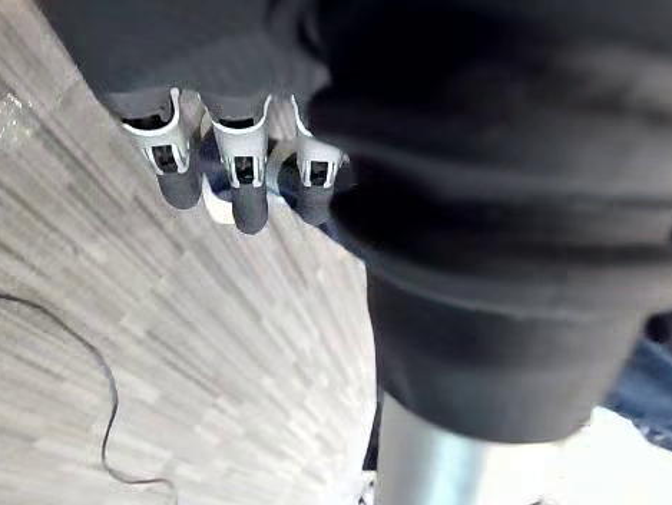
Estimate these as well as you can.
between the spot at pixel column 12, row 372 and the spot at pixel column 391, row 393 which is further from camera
spot at pixel column 12, row 372
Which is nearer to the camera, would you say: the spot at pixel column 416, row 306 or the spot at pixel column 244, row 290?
spot at pixel column 416, row 306
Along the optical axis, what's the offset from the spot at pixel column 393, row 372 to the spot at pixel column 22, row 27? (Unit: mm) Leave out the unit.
462
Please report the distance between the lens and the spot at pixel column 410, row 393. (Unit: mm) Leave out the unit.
70
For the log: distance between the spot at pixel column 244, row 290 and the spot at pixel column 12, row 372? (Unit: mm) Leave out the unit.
495
